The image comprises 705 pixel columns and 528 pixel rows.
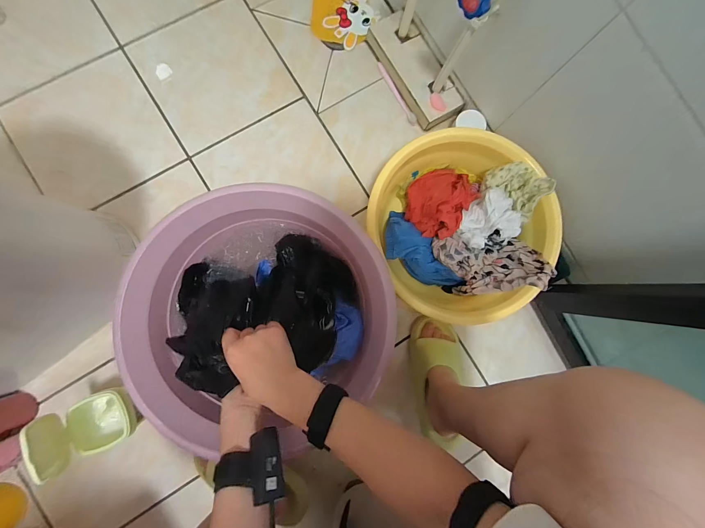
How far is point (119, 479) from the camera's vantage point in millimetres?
622

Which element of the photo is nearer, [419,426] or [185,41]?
[419,426]

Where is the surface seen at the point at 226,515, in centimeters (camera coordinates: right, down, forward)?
(-13.6, 27.2, 32.1)

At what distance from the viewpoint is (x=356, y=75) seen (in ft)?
2.417

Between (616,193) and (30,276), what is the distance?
1023 mm

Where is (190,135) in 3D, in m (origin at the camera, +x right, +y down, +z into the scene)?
(-0.375, -0.298, 0.688)

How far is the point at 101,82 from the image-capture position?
68.0cm

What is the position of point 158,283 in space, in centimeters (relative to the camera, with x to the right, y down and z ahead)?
(-33.8, 3.5, 51.7)

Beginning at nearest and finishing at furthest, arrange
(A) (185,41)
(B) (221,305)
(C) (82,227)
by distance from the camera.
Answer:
1. (B) (221,305)
2. (C) (82,227)
3. (A) (185,41)

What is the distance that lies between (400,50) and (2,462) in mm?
1133

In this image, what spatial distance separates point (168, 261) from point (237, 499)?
37.8 cm

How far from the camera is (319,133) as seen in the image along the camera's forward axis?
71.6cm

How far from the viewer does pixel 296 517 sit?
1.772 feet

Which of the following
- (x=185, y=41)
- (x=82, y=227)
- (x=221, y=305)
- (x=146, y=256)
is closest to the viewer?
(x=221, y=305)

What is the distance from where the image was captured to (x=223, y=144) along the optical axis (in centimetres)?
69.0

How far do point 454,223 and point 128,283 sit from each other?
1.888ft

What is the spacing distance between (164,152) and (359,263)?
0.534 m

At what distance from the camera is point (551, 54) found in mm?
484

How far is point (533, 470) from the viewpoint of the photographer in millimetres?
230

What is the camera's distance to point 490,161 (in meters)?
0.650

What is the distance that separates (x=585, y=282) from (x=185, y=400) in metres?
0.821

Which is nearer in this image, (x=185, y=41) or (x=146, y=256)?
(x=146, y=256)

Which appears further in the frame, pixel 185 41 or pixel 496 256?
pixel 185 41
